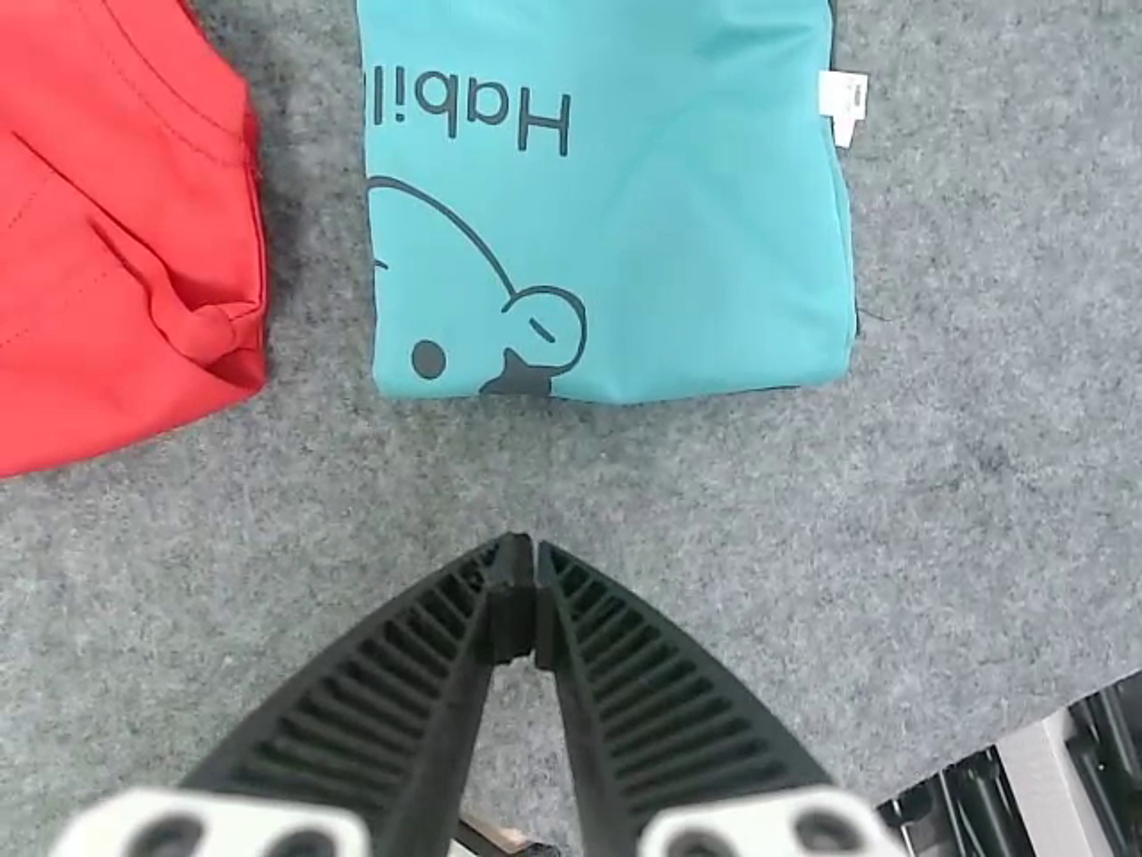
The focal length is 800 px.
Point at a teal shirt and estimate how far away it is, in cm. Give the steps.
Position in the image: (607, 197)
Opposite edges: (368, 201), (848, 201)
Size in pixels = 848 - 368 = 480 px
Real size: about 14.1 cm
Depth = focal length * real size / size in pixels = 800 * 14.1 / 480 = 23.5 cm
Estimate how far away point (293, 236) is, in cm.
26.1
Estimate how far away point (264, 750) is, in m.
0.08
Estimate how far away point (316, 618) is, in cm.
25.9
